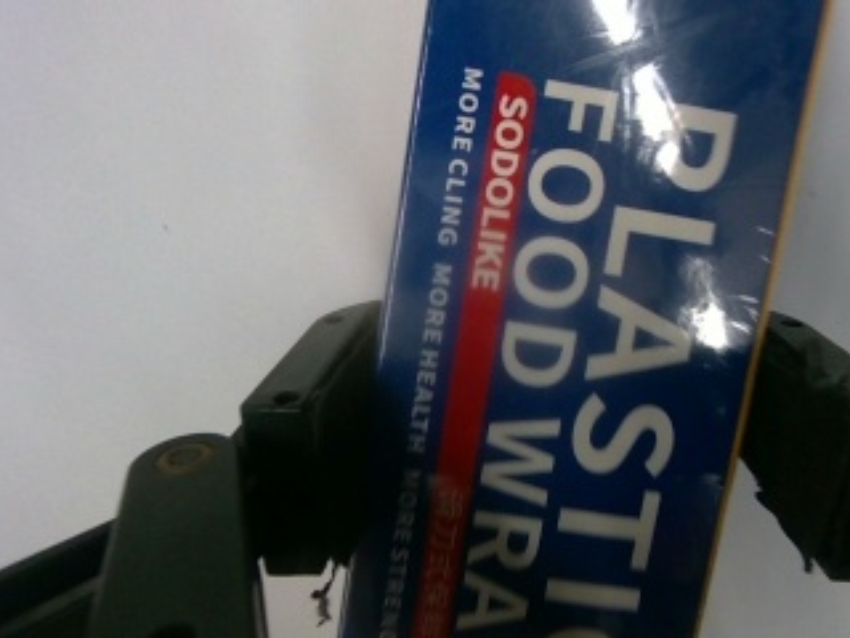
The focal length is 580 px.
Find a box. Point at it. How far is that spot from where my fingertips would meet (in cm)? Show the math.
Where the fingertips would meet: at (541, 352), depth ~ 11.2 cm
Box: at (606, 112), depth ~ 6.7 cm
Forward = object depth - fingertip depth = 6.7 - 11.2 = -4.5 cm
Right of the fingertips ~ 0.4 cm
Down from the fingertips ~ -3.0 cm
Straight-line distance = sqrt(forward**2 + right**2 + down**2) = sqrt((-4.5)**2 + 0.4**2 + (-3.0)**2) = 5.4 cm
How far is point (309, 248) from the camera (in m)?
0.13
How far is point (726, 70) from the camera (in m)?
0.07
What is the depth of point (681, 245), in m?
0.07
